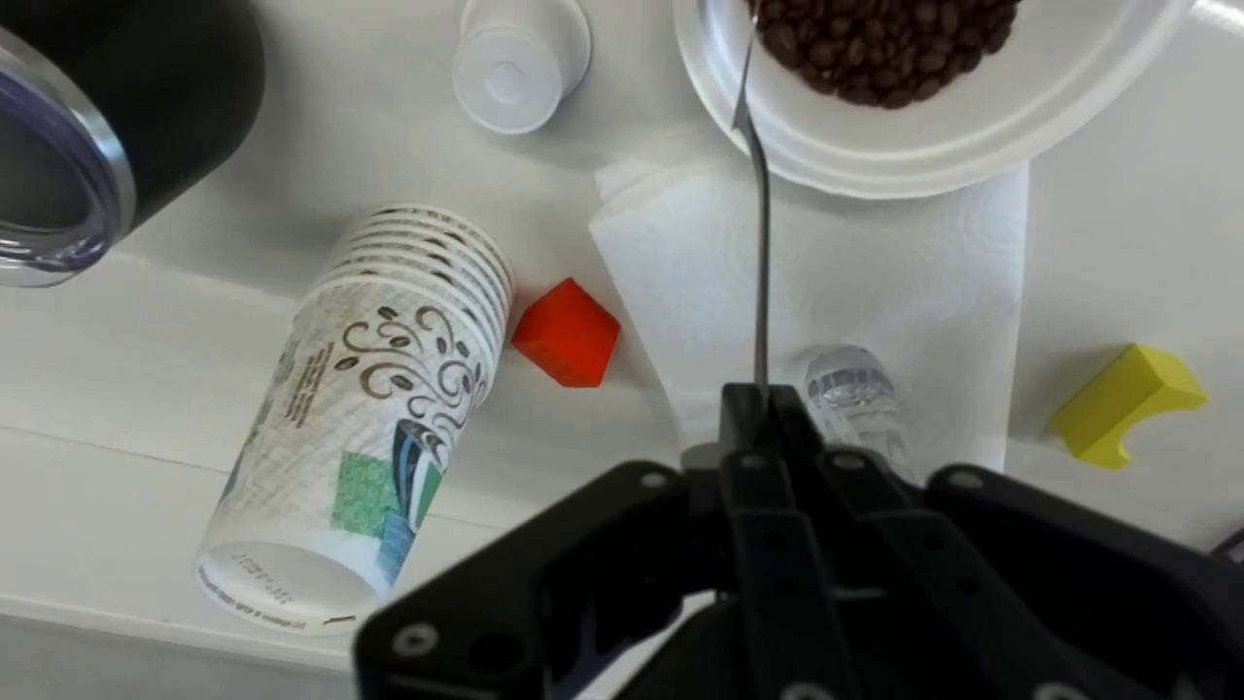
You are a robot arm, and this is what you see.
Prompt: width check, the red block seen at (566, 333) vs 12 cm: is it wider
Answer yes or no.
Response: No.

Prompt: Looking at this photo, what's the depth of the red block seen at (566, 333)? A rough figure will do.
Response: About 35 cm from the camera.

